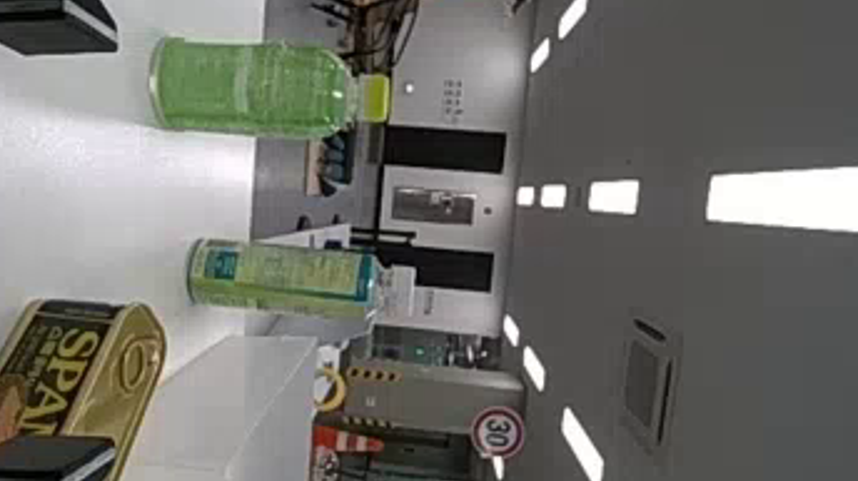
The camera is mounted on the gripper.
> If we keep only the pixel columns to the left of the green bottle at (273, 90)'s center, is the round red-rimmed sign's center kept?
No.
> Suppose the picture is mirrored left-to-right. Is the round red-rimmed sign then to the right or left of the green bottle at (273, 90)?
Left.
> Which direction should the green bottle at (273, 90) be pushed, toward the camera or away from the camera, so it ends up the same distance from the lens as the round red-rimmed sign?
Away from the camera.
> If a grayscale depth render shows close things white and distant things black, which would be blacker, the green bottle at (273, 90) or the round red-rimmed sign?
The round red-rimmed sign.
